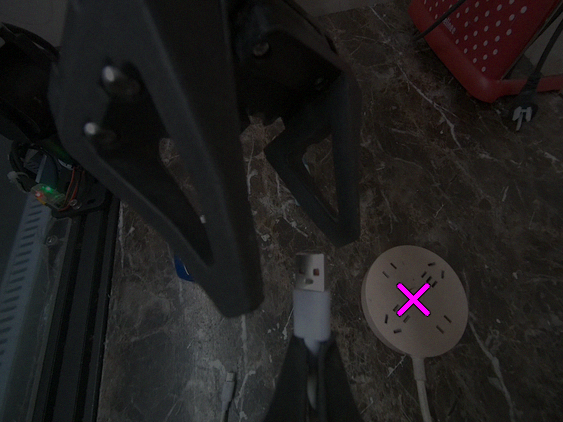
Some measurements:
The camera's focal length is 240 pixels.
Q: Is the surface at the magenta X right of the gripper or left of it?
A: Right for the surface at the magenta X.
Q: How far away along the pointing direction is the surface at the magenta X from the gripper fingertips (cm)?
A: That'd be 11.3 centimeters.
